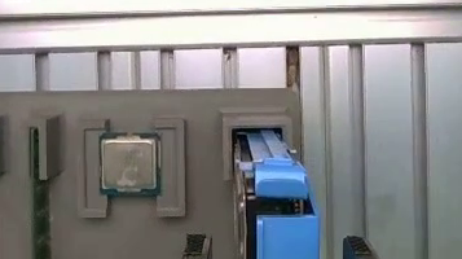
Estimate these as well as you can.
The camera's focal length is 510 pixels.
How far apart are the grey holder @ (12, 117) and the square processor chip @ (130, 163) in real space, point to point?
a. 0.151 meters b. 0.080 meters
b.
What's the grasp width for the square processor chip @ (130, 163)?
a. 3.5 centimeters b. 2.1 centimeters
a.
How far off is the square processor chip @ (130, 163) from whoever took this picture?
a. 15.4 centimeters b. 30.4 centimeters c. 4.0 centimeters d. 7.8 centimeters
b.
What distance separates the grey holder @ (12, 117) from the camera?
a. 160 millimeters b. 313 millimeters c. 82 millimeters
b.
